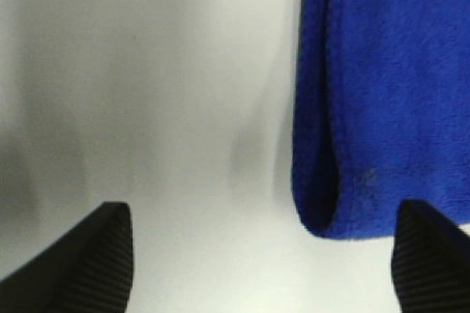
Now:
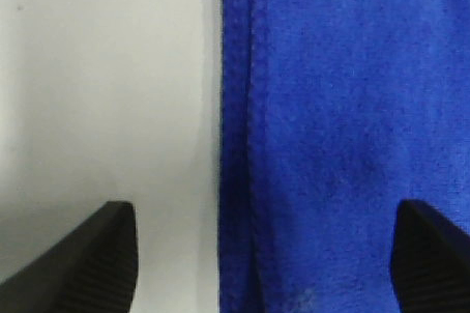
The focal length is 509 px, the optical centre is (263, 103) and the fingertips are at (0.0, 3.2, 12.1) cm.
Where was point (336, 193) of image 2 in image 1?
[393, 95]
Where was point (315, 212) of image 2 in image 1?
[376, 110]
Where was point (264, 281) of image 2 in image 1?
[339, 158]
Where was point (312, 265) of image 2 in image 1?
[373, 151]
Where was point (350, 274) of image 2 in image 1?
[402, 162]
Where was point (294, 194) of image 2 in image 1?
[361, 93]
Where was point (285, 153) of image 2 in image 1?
[355, 58]
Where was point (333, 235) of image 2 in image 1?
[390, 130]
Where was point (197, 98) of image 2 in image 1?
[282, 6]
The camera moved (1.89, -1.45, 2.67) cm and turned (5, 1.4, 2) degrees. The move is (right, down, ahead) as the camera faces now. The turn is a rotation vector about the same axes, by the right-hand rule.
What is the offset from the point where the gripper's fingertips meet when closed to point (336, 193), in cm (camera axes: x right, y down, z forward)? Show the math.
In image 1: (393, 95)
Lens distortion: small
Without the rotation = (393, 95) rotated by (-5, -1.4, -2) degrees = (380, 135)
Shift in y = 135 − 193 = -58 px
Pixels from centre = 135 − 103 = 32 px
Depth = (focal length × move down − pixels from centre × move ahead) / shift = (509 × (-1.45) − 32 × 2.67) / (-58) = (-738.05 − 85.44) / (-58) = -823.49 / (-58) = 14.2 cm
Right of the camera = (x − centre x) × depth / focal length = (336 − 263) × 14.2 / 509 = 2.0 cm
Down from the camera = (y − centre y) × depth / focal length = (193 − 103) × 14.2 / 509 = 2.5 cm
From the fingertips = (right, down, depth) − fingertips = (2.0, 2.5, 14.2) − (0.0, 3.2, 12.1) = (2.0, -0.7, 2.1) cm
Would the fingertips close on that exact spot? no
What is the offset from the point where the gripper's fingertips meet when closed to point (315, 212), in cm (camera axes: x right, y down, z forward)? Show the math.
In image 1: (376, 110)
Lens distortion: small
Without the rotation = (376, 110) rotated by (-5, -1.4, -2) degrees = (364, 151)
Shift in y = 151 − 212 = -61 px
Pixels from centre = 151 − 103 = 48 px
Depth = (focal length × move down − pixels from centre × move ahead) / shift = (509 × (-1.45) − 48 × 2.67) / (-61) = (-738.05 − 128.16) / (-61) = -866.21 / (-61) = 14.2 cm
Right of the camera = (x − centre x) × depth / focal length = (315 − 263) × 14.2 / 509 = 1.5 cm
Down from the camera = (y − centre y) × depth / focal length = (212 − 103) × 14.2 / 509 = 3.0 cm
From the fingertips = (right, down, depth) − fingertips = (1.5, 3.0, 14.2) − (0.0, 3.2, 12.1) = (1.5, -0.2, 2.1) cm
Would the fingertips close on that exact spot? no
